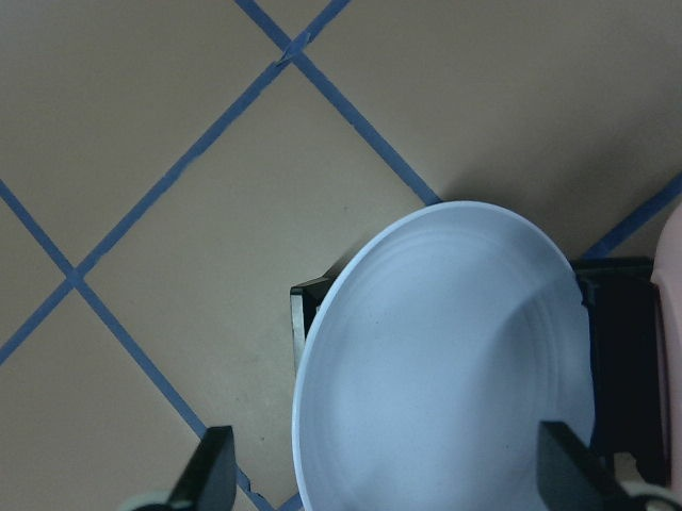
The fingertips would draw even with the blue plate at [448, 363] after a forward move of 12 centimeters.
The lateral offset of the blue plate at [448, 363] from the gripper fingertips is 5 centimeters to the right.
